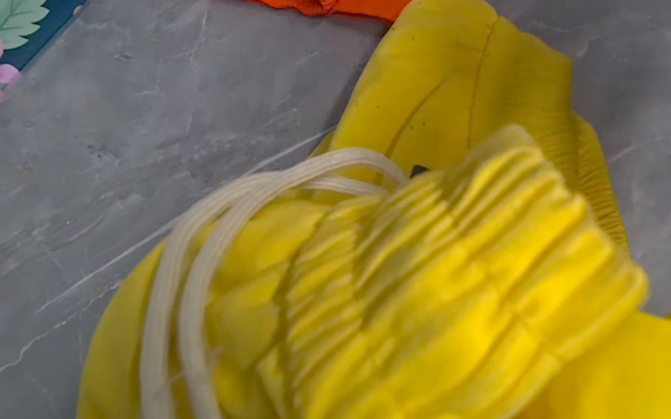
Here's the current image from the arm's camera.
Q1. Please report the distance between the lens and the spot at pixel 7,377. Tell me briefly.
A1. 334 mm from the camera.

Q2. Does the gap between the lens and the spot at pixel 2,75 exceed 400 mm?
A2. Yes

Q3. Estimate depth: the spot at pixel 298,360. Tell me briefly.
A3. I'd say 90 mm.

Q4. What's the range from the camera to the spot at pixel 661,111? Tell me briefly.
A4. 287 mm from the camera.

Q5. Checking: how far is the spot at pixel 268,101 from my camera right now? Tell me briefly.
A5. The depth is 376 mm.

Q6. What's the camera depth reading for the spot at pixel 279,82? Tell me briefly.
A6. About 382 mm from the camera.

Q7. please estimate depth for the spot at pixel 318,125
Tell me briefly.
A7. Close to 354 mm.

